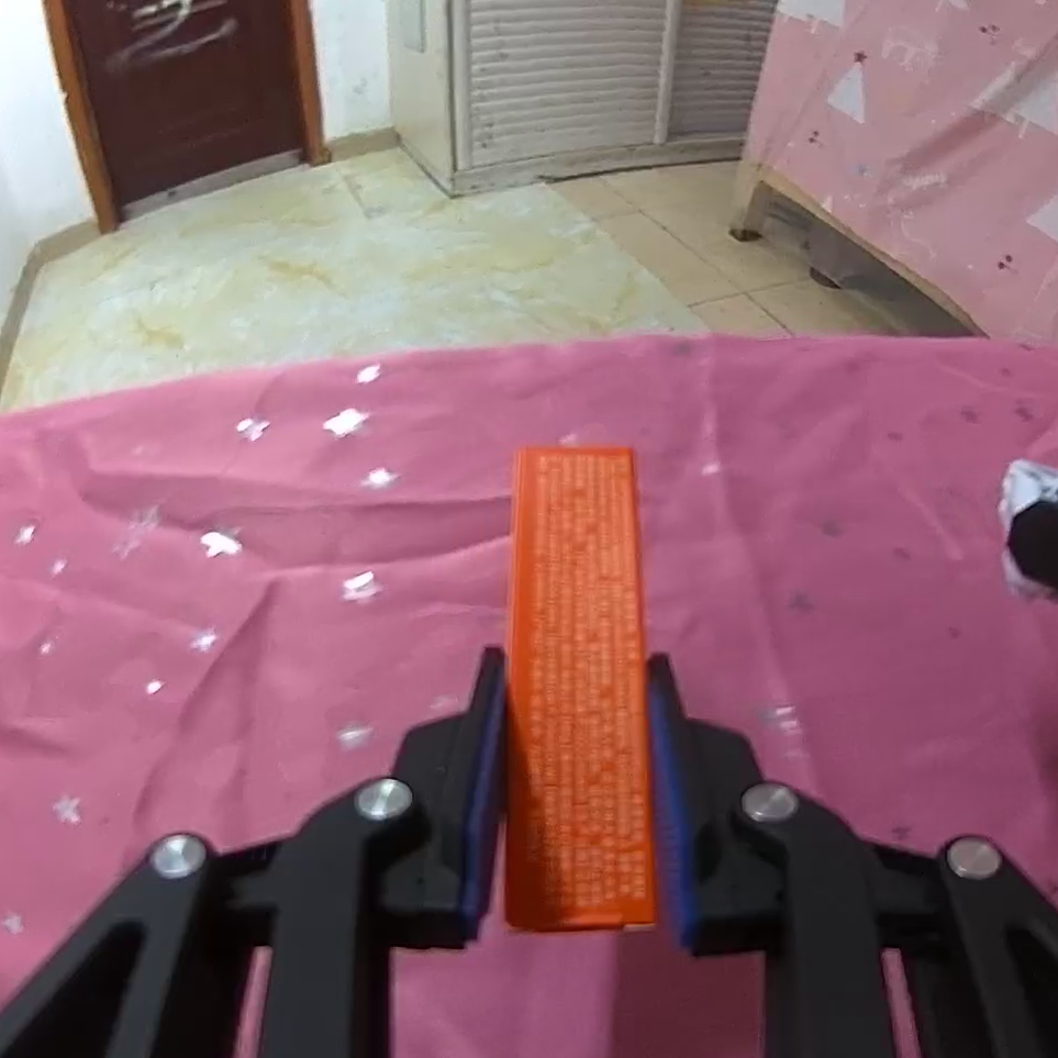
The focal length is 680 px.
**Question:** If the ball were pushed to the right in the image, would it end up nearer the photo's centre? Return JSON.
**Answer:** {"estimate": "no"}

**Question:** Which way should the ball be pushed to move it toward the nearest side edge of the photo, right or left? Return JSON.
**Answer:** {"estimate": "right"}

